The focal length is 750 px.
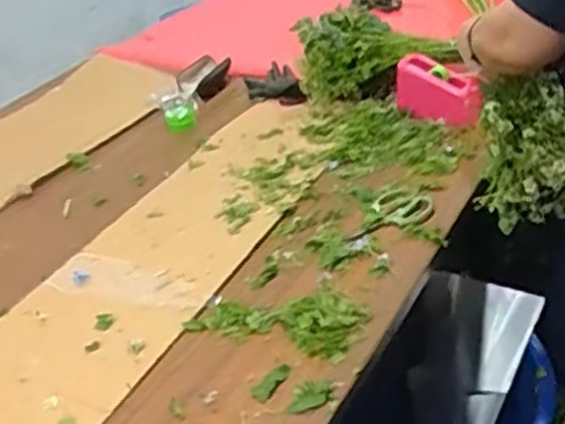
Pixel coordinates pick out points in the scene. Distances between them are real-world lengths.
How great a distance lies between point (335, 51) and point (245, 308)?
1.143 m

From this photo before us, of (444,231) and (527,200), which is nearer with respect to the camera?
(527,200)

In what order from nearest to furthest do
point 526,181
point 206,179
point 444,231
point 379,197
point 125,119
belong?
point 526,181, point 444,231, point 379,197, point 206,179, point 125,119

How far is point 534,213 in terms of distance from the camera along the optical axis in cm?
119.5

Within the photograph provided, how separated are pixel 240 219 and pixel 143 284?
273 millimetres

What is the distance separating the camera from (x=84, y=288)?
1179 millimetres

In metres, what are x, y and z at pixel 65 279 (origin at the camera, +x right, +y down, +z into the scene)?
(-0.348, 0.108, 1.206)

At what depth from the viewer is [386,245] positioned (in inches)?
49.90

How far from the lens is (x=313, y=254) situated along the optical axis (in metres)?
1.243

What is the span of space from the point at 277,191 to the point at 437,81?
0.615 metres

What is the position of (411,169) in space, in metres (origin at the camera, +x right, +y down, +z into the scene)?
(0.266, -0.087, 1.544)

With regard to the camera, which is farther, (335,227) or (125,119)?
(125,119)

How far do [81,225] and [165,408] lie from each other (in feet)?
1.968

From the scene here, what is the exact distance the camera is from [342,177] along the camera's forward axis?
60.55 inches

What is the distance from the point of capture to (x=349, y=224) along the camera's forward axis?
1339 millimetres

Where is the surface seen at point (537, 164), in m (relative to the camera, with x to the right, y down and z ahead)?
(0.396, -0.073, 1.159)

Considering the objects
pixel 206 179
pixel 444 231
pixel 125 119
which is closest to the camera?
pixel 444 231

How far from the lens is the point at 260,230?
1.340 m

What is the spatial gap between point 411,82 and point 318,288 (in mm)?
888

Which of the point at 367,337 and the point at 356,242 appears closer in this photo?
the point at 367,337

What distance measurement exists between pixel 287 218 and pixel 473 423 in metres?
0.495

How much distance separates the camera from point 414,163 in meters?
1.570

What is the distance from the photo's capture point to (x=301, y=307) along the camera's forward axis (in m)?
1.093
